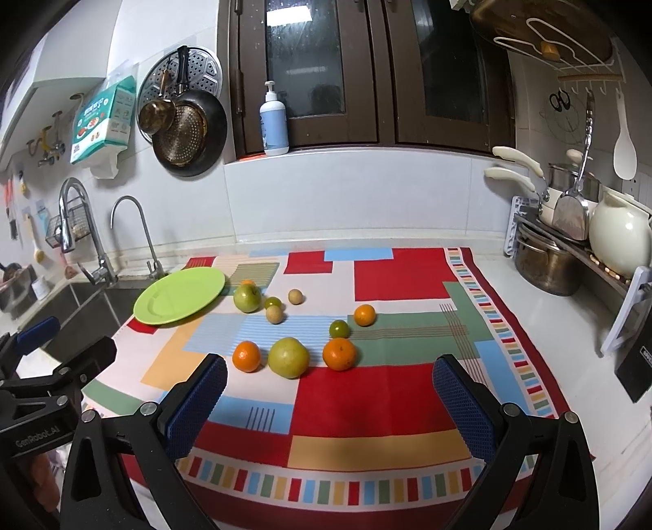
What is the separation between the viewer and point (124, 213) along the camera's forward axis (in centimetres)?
59.0

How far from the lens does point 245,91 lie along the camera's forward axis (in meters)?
0.481

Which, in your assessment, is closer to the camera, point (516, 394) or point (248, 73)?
point (516, 394)

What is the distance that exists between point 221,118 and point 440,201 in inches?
21.53

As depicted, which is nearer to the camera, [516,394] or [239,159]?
[516,394]

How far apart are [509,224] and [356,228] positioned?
0.402m

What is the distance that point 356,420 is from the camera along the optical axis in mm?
239

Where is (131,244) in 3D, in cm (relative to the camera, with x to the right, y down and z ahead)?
(-66.9, -12.1, 64.7)

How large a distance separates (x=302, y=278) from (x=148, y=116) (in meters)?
0.530

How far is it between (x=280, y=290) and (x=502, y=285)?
465 millimetres

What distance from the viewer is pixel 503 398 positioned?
0.227 metres

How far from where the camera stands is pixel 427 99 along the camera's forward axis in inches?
18.32

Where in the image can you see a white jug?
[620,241]

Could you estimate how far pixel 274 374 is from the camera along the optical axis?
11.87 inches

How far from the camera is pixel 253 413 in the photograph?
0.248 metres

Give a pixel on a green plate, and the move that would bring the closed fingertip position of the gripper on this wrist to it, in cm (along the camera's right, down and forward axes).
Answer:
(179,296), offset (-32.5, -0.3, 34.5)

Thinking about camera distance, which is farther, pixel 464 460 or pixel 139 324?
pixel 139 324

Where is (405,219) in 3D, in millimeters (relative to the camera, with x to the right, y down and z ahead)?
(179, -144, 567)

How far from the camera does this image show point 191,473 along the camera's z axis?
0.172 m
